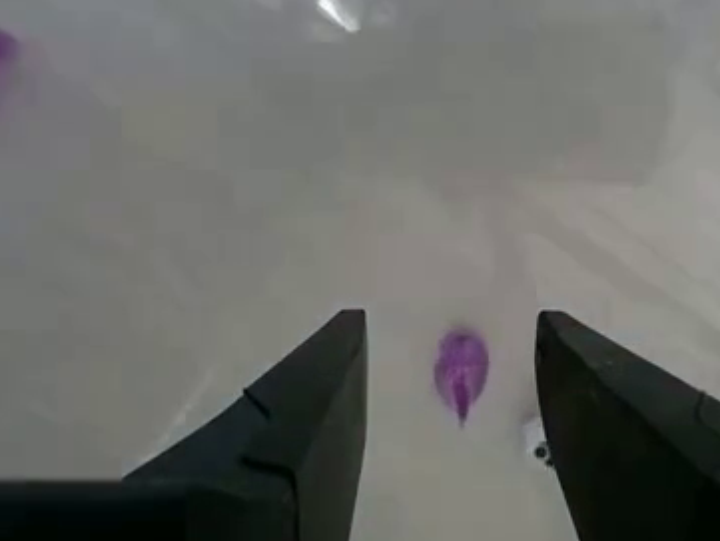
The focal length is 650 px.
Between the small purple trinket located at column 459, row 368 and the point at column 52, row 446, which is further from where the shot was taken?

point at column 52, row 446

Between the point at column 487, row 420 and the point at column 483, row 216, which is further from where the shot was taken?

point at column 487, row 420

Between the point at column 433, row 262 and the point at column 344, row 456, which is further from where the shot was taken?

point at column 433, row 262

distance from camera to the point at column 641, row 346 in mm? No need to be exact.

171

Given 400 millimetres, is the point at column 300, row 92 nearer the camera than that?

Yes

